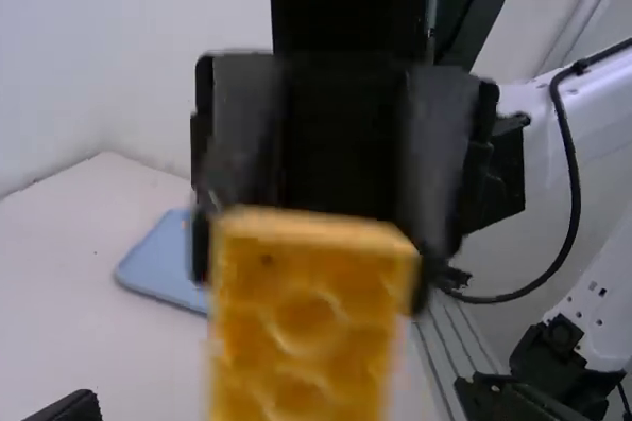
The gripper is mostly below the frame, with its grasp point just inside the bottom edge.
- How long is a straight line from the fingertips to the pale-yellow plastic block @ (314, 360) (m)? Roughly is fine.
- Roughly 0.03 m.
